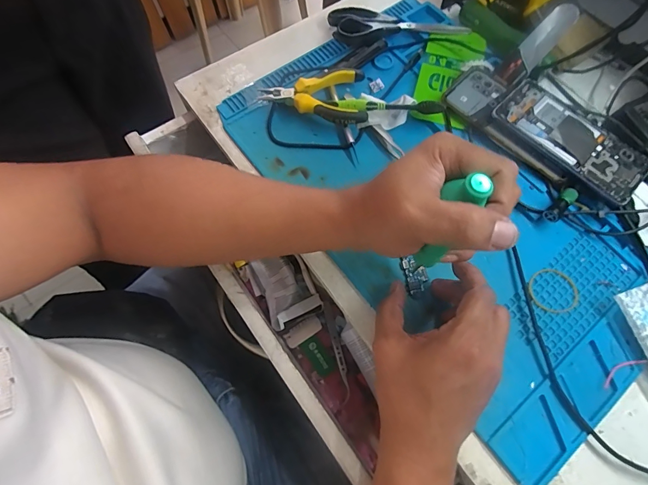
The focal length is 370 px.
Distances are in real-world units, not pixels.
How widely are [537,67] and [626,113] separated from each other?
107 millimetres

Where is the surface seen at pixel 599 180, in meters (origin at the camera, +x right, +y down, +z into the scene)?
(0.274, -0.062, 0.350)

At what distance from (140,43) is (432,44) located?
0.44 meters

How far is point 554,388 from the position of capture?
12.19 inches

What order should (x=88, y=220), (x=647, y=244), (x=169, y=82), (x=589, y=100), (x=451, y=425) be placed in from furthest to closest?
(x=169, y=82) > (x=589, y=100) > (x=647, y=244) > (x=88, y=220) > (x=451, y=425)

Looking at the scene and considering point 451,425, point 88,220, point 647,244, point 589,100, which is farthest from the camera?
point 589,100

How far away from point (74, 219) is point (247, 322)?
0.17 m

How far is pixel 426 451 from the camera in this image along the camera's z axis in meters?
0.26

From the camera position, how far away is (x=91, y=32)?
0.48 metres

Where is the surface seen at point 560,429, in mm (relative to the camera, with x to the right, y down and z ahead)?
(195, 154, 298)

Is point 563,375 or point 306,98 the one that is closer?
point 563,375

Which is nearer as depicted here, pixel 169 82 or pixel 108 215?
pixel 108 215

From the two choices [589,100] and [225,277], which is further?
[589,100]

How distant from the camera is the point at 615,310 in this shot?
0.33 meters

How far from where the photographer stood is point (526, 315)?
13.19 inches

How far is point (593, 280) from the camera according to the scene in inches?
13.62

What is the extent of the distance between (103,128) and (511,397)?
0.64m

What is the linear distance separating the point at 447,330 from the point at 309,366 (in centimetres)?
20.4

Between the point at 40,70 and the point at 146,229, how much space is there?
30.6 centimetres

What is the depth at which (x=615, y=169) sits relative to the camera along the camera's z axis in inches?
14.00

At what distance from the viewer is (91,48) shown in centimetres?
49.6

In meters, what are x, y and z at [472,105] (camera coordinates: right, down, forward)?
(0.166, -0.153, 0.396)

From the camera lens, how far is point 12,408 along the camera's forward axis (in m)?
0.23
